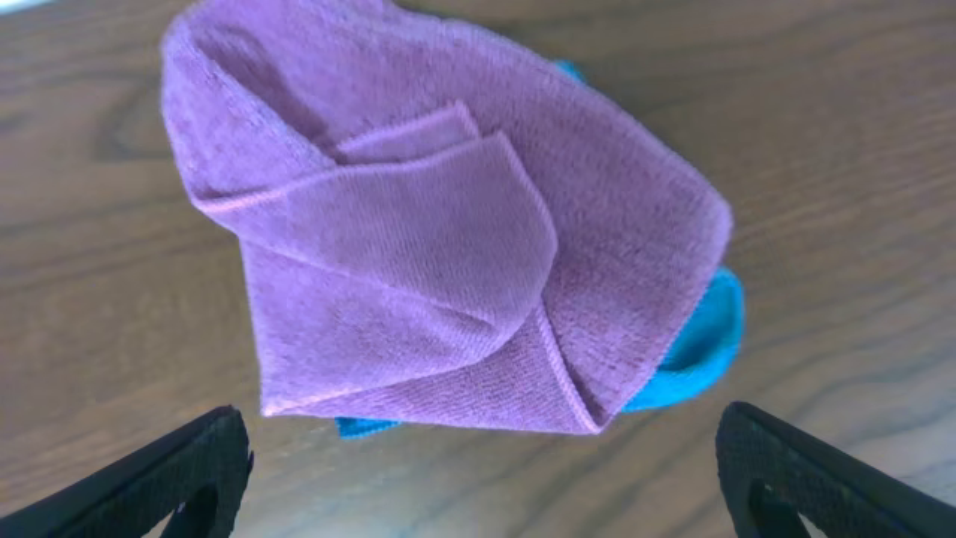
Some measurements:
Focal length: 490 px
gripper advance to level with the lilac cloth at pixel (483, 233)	10 centimeters.
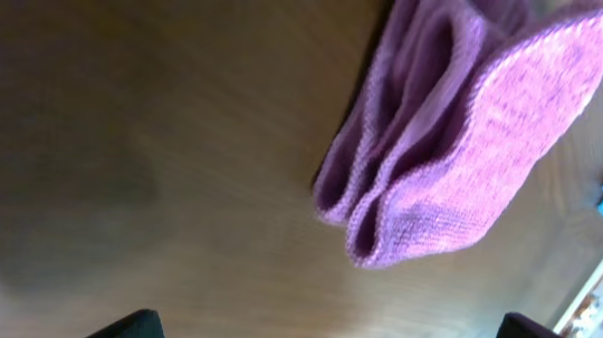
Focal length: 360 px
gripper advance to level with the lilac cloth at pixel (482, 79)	5 centimeters.
